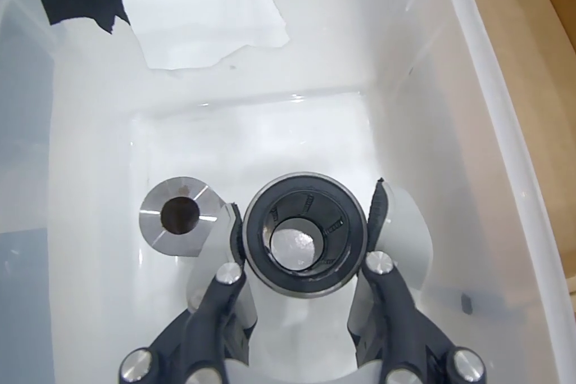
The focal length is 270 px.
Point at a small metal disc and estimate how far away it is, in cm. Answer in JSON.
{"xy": [177, 214], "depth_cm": 13.1}
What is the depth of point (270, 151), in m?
0.19
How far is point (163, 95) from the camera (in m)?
0.18
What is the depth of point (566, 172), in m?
0.20
